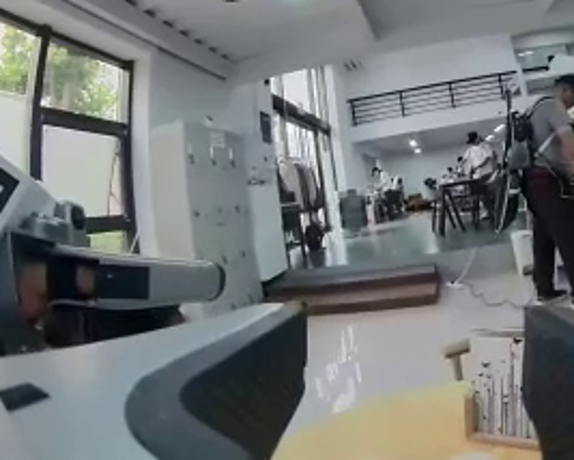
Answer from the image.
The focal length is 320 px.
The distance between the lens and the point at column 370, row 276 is 330 cm.
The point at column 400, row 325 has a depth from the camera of 247 cm.
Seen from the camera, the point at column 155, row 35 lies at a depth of 286 cm.
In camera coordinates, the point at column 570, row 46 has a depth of 306 cm.
